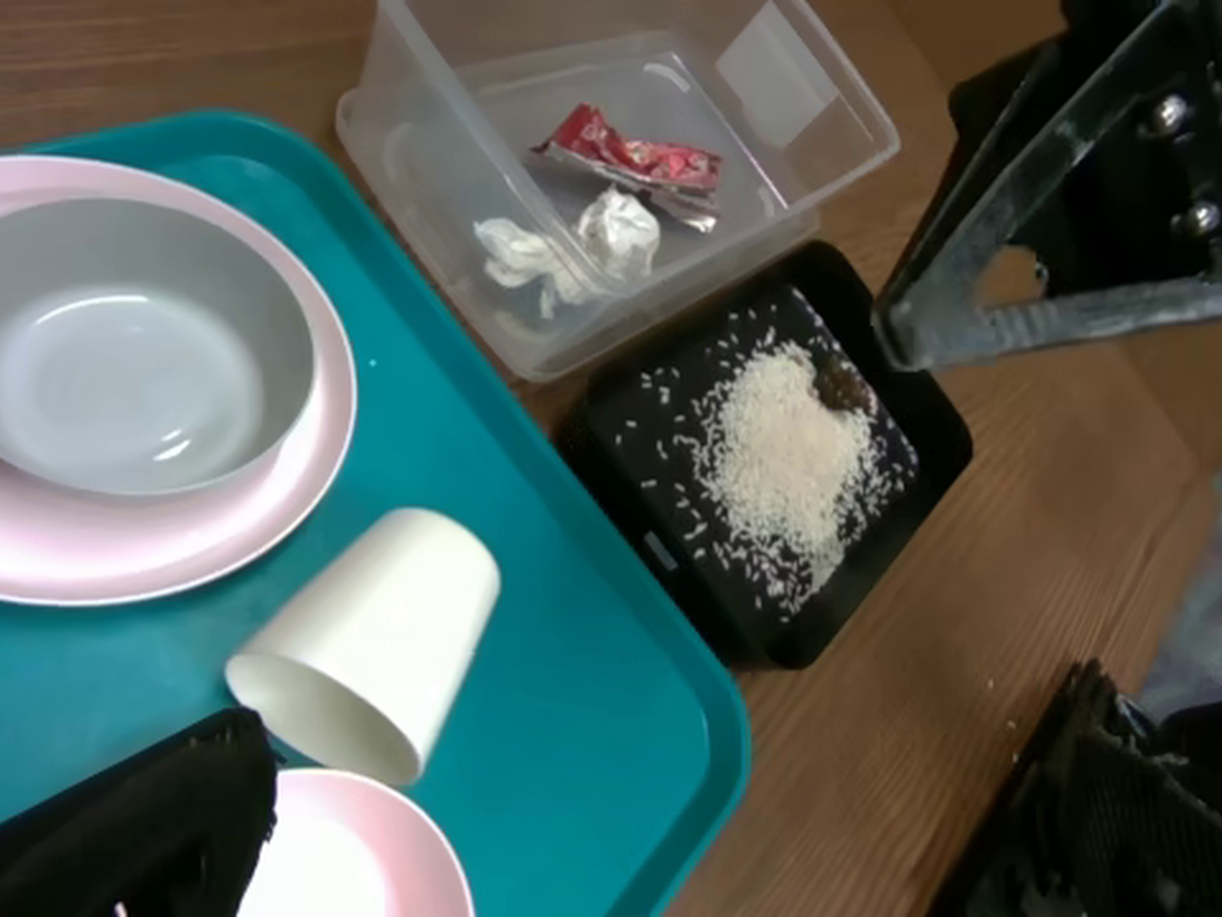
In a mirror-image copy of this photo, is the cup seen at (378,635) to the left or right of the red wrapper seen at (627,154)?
Right.
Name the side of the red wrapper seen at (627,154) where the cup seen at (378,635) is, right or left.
Left.
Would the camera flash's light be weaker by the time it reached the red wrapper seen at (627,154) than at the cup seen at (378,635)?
Yes.
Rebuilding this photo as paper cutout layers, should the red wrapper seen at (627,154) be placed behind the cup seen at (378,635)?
Yes.
